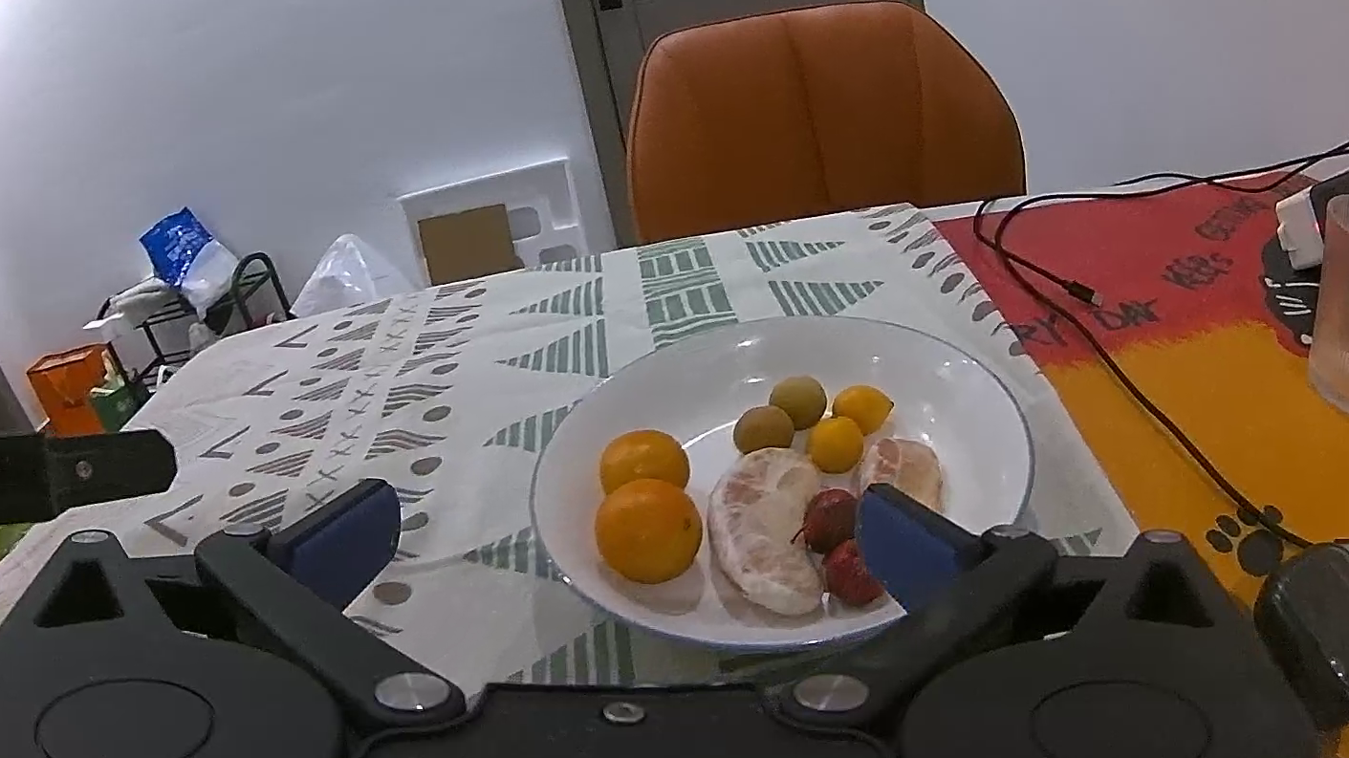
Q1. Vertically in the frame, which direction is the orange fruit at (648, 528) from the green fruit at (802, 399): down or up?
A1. Down.

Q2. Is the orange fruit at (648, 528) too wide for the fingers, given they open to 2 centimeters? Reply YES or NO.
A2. YES.

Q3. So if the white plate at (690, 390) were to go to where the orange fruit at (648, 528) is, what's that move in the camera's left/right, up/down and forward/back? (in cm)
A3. Left: 2.4 centimeters / down: 4.2 centimeters / back: 9.6 centimeters.

